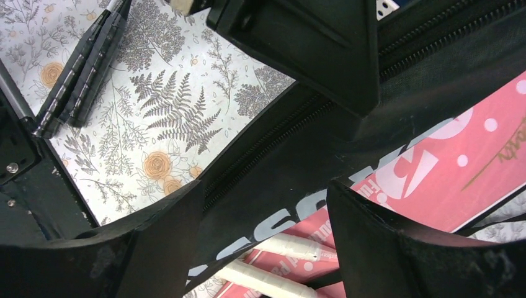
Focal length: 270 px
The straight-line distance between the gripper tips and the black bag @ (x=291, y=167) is 0.025 m.
